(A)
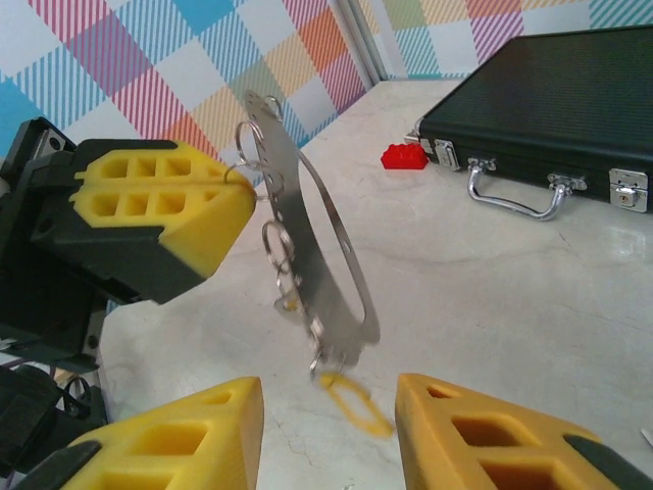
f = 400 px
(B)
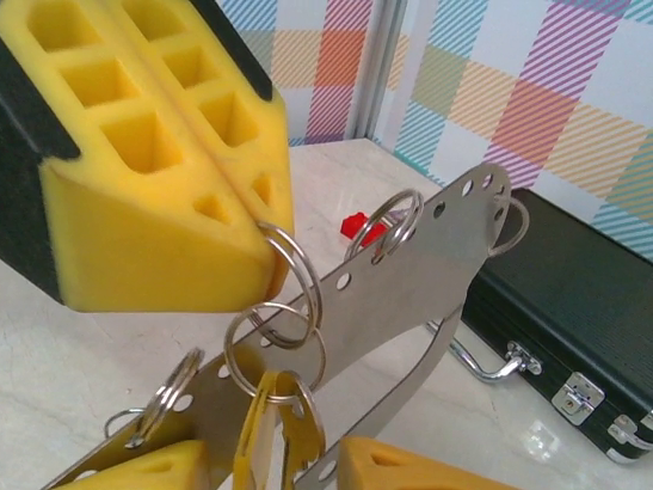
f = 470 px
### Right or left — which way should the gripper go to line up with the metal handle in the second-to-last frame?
right

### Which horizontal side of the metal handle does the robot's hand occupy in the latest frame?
left

